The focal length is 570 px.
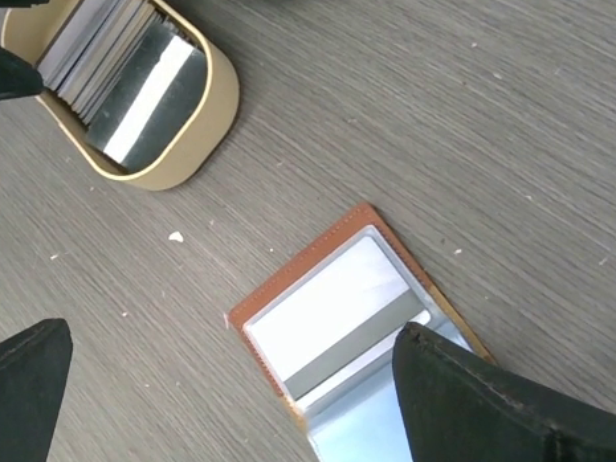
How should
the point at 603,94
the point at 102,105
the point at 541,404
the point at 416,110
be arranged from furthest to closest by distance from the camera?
the point at 102,105
the point at 416,110
the point at 603,94
the point at 541,404

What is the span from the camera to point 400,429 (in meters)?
0.28

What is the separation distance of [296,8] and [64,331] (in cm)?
27.3

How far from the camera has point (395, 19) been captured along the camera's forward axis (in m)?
0.33

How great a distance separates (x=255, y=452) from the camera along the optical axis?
1.045 feet

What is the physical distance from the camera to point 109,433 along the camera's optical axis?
357 millimetres

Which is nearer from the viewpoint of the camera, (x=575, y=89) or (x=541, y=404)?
(x=541, y=404)

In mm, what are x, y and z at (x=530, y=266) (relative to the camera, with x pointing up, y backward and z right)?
(-18, -286, 105)

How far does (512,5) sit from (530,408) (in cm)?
26.9

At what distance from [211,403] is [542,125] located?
232 mm

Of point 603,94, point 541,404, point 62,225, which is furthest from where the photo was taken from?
point 62,225

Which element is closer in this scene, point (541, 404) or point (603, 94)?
point (541, 404)

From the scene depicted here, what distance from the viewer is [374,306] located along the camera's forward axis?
297 mm

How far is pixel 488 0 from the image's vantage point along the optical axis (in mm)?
314

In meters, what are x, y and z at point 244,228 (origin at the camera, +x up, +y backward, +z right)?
(0.001, -0.345, -0.039)

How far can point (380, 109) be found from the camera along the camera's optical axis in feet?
1.07

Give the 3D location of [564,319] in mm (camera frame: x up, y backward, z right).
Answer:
(-41, -277, 117)

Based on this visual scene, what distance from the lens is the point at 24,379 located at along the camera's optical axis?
111mm

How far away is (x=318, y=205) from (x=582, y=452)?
0.863 feet

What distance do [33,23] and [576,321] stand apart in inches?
15.41

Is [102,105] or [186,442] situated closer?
[186,442]

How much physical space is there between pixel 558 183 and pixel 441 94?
0.07 metres

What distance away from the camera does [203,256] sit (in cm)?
35.2
